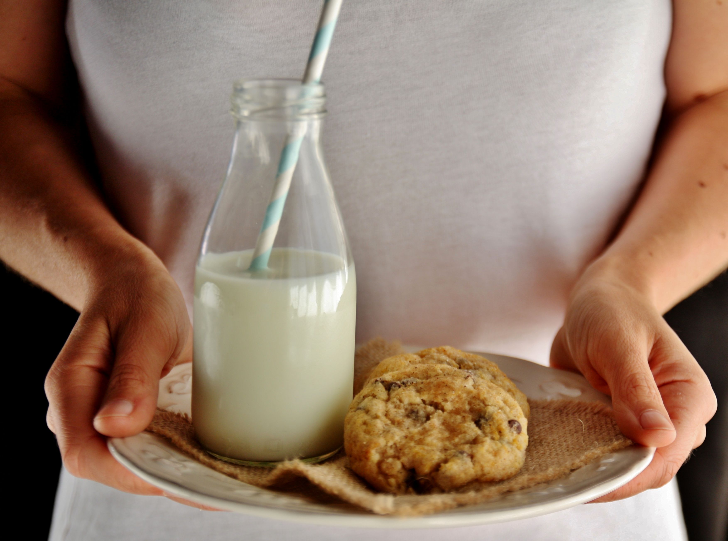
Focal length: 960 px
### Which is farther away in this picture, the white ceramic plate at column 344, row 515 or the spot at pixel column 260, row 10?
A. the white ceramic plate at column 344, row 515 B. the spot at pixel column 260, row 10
B

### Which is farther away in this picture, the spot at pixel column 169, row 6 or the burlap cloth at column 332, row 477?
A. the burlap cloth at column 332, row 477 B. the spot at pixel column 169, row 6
B

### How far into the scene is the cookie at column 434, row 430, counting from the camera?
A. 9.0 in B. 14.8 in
B

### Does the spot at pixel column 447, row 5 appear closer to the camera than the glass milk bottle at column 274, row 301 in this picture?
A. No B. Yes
A

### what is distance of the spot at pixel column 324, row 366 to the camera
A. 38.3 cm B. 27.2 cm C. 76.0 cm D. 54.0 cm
A

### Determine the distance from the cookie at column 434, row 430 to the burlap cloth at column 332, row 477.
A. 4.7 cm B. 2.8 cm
A

